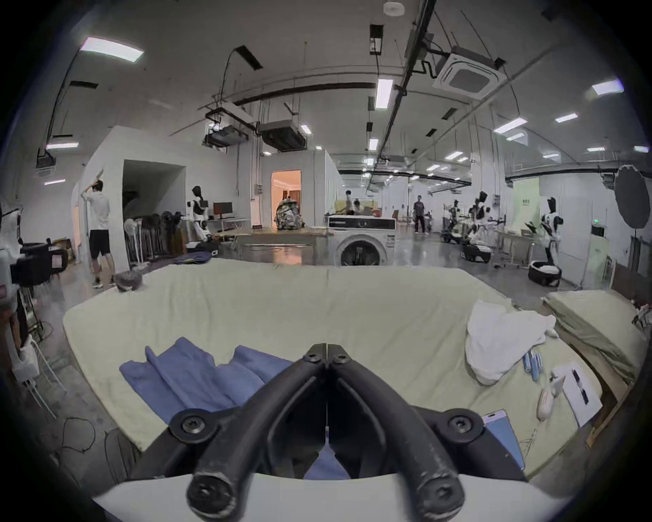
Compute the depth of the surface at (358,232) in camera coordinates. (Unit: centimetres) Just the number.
159.9
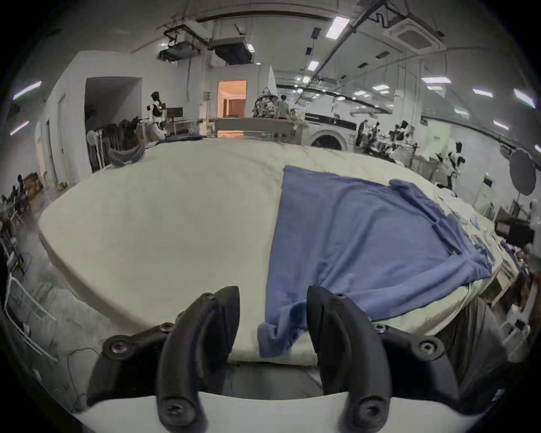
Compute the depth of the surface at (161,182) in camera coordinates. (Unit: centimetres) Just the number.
33.9
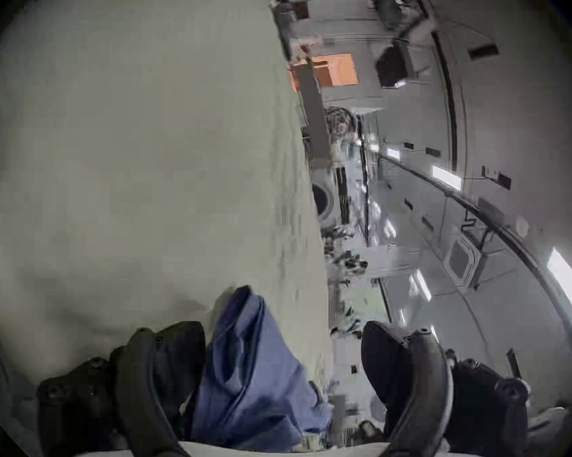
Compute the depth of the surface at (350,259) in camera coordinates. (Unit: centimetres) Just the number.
489.2
